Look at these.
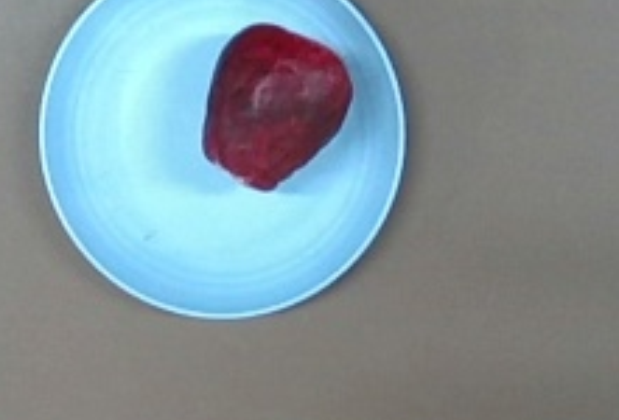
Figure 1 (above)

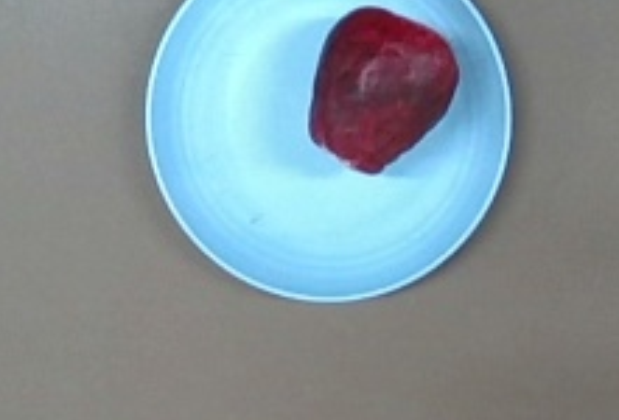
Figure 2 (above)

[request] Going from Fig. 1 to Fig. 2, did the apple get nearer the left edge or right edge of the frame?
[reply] Right edge.
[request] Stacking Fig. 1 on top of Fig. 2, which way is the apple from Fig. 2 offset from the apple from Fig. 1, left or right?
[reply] Right.
